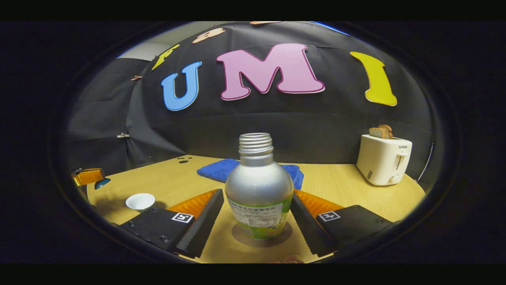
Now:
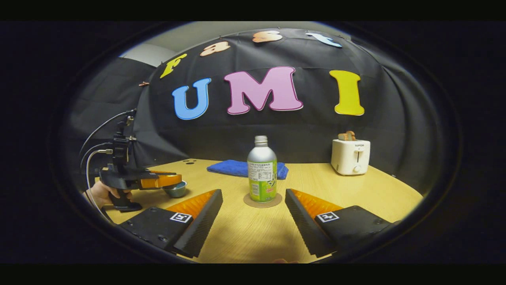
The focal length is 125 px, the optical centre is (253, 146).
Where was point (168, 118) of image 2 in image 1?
[158, 111]
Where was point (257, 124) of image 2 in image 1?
[262, 112]
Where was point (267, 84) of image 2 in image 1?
[272, 61]
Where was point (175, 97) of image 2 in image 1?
[164, 87]
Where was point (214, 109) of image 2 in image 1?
[205, 95]
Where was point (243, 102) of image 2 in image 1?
[241, 84]
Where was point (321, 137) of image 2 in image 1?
[347, 131]
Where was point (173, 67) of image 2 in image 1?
[164, 58]
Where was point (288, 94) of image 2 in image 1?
[303, 73]
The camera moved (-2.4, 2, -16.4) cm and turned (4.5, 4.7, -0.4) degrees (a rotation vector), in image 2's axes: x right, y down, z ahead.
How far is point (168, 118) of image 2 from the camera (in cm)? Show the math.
In image 1: (158, 111)
Lens distortion: too large to triangulate
Estimated depth ≈ 73.0 cm
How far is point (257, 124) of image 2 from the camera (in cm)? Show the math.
In image 1: (262, 112)
Lens distortion: too large to triangulate
Estimated depth ≈ 61.3 cm
